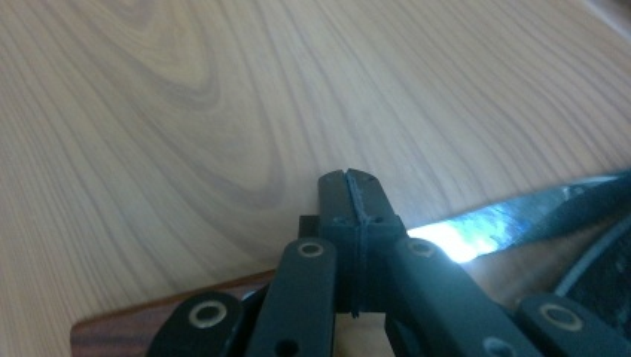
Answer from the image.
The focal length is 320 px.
The tray seen at (609, 280) closer than 20 centimetres to the lens? True or false? True
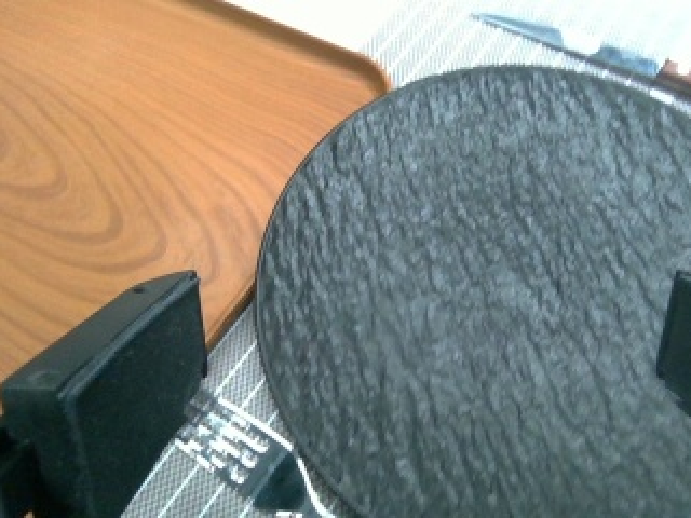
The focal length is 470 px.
The plate seen at (534, 268) closer than 30 centimetres to the lens? True or false? True
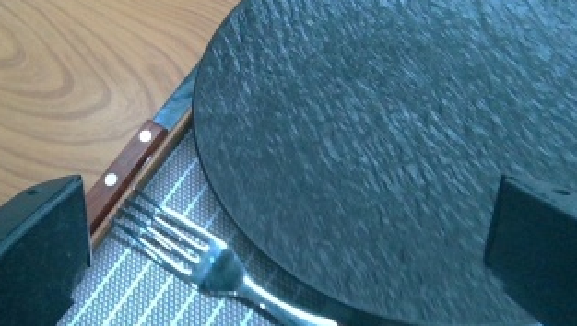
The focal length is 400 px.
The plate seen at (428, 128) closer than 48 centimetres to the lens? True or false? True
